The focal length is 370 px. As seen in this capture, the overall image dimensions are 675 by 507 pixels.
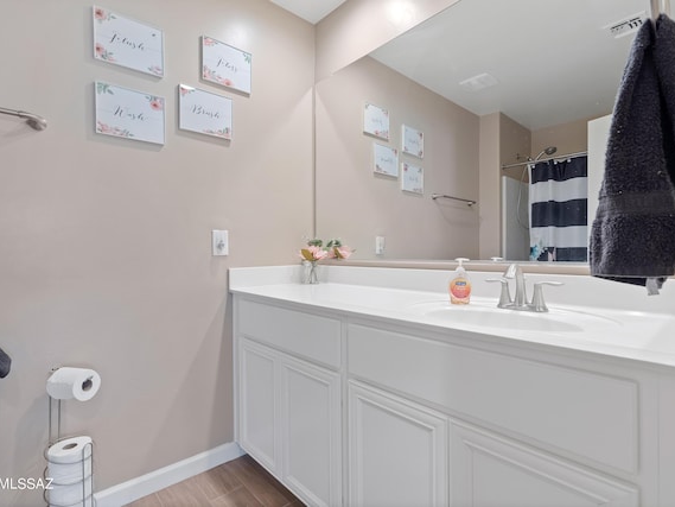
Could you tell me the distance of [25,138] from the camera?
46.6 inches

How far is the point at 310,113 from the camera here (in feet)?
6.71

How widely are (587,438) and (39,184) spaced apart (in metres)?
1.65

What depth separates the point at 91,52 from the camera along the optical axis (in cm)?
131

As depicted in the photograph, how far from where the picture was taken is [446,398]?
0.87 metres

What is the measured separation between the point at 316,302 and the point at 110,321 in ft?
2.61

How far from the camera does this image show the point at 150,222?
1449 mm

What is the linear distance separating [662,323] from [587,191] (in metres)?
0.44

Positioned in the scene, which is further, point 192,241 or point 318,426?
point 192,241

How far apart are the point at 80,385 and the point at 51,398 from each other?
0.18 meters

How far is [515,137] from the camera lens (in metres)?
1.34

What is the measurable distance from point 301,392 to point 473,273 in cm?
77

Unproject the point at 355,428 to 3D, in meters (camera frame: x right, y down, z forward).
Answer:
(0.05, 0.52, 1.09)

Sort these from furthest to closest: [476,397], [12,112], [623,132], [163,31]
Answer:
[163,31]
[12,112]
[476,397]
[623,132]

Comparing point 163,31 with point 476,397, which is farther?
point 163,31

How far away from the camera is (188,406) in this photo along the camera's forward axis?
157 centimetres

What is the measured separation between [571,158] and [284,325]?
113 centimetres

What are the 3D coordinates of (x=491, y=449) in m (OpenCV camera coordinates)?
(0.33, 0.42, 0.80)

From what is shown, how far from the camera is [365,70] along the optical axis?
1.87 meters

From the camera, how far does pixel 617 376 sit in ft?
2.10

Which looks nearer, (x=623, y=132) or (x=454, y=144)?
(x=623, y=132)

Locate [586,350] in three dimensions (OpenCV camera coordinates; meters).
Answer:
(0.44, 0.17, 0.66)

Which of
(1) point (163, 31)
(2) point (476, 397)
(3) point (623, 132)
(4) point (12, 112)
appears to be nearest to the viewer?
(3) point (623, 132)
